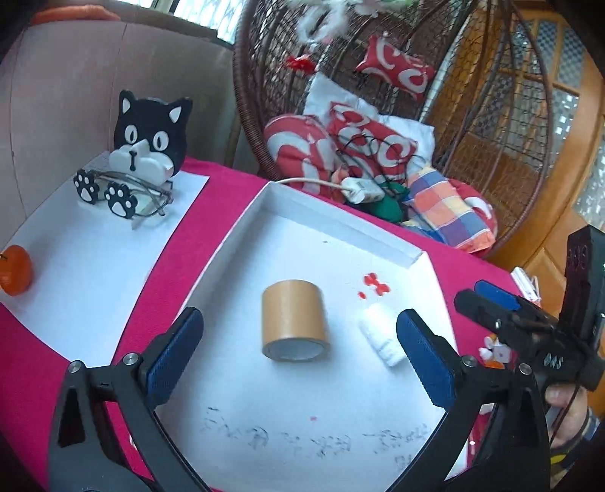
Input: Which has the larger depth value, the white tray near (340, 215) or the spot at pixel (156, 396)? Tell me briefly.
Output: The white tray near (340, 215) is farther.
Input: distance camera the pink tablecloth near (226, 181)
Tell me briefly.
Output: Estimated at 331 millimeters.
